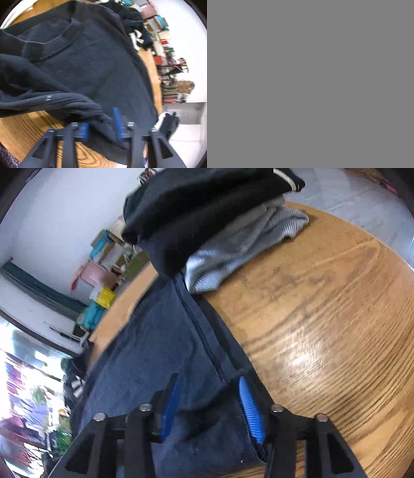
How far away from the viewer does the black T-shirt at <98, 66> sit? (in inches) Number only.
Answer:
5.6
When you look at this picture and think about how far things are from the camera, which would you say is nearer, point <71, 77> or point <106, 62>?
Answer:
point <71, 77>
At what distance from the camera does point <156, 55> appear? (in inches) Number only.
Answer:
70.0
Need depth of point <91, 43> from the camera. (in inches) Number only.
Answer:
5.3
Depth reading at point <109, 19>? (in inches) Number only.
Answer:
5.8
